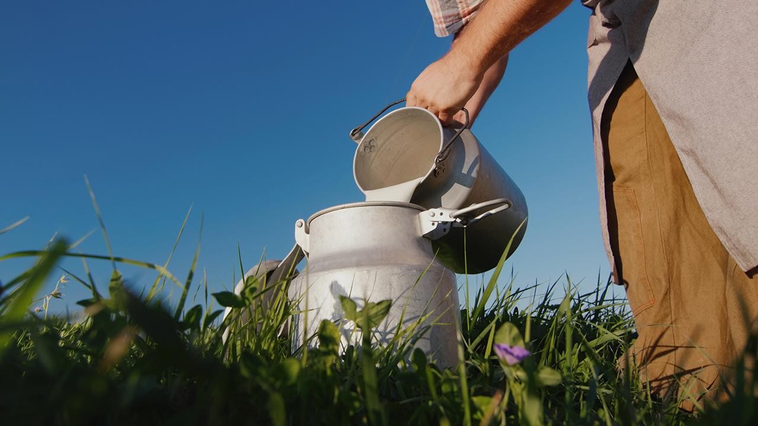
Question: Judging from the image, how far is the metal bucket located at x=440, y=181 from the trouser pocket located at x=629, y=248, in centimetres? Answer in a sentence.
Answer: In the real scene, the metal bucket located at x=440, y=181 and the trouser pocket located at x=629, y=248 are separated by 29.7 centimetres, point to point.

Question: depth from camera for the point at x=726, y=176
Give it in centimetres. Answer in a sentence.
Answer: The point at x=726, y=176 has a depth from the camera of 89.9 centimetres.

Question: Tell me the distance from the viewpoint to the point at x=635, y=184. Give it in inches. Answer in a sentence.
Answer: The estimated depth of the point at x=635, y=184 from the camera is 42.1 inches.

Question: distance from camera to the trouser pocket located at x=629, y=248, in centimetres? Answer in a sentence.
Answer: The trouser pocket located at x=629, y=248 has a depth from the camera of 107.7 centimetres.

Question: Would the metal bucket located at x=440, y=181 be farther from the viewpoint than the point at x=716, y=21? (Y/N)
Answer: Y

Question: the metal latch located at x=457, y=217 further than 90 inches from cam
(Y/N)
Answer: N

